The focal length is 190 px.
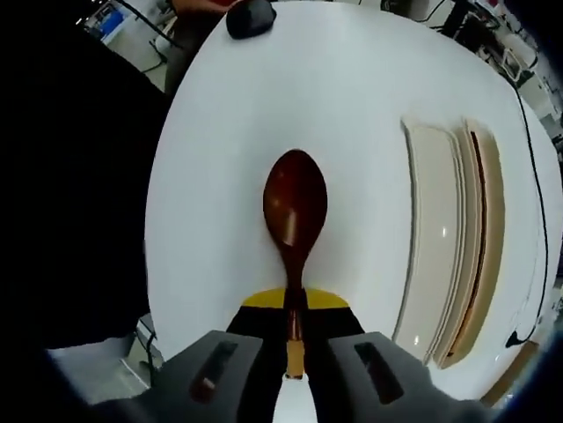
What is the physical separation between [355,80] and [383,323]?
0.206 meters

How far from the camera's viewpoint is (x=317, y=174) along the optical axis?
0.118 metres

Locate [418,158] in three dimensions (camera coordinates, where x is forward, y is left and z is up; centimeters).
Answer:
(11.8, -10.1, 3.8)

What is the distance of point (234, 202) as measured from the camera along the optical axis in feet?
0.431

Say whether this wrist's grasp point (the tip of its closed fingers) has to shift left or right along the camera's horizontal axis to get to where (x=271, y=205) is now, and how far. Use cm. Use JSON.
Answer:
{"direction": "left", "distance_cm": 2.3}

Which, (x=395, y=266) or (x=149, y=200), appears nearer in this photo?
(x=395, y=266)

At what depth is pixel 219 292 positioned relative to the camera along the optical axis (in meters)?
0.128

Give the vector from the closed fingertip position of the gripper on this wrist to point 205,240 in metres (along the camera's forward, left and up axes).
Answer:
(0.004, 0.077, 0.030)

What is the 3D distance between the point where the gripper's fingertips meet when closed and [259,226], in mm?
53

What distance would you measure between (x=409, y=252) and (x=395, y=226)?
0.024 m

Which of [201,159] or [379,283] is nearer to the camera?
[379,283]

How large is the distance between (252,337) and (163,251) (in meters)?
0.128

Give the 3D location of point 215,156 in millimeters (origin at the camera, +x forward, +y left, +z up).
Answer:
(136, 60, 40)

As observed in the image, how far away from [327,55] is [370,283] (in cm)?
20.5

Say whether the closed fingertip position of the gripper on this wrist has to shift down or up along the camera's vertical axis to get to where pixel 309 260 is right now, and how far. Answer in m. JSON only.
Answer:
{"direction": "up", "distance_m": 0.019}

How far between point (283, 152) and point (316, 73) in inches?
3.33

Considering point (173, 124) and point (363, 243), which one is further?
point (173, 124)

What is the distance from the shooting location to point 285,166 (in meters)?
0.118

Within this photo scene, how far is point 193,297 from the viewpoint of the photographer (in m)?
0.130

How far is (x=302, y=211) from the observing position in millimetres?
117

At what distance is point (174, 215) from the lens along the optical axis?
0.137 metres

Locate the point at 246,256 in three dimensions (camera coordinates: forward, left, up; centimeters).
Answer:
(12.8, 3.1, -3.6)

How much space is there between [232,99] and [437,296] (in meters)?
0.248

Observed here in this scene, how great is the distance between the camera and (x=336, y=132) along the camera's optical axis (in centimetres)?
12.8

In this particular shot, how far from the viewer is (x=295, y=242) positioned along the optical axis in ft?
0.383
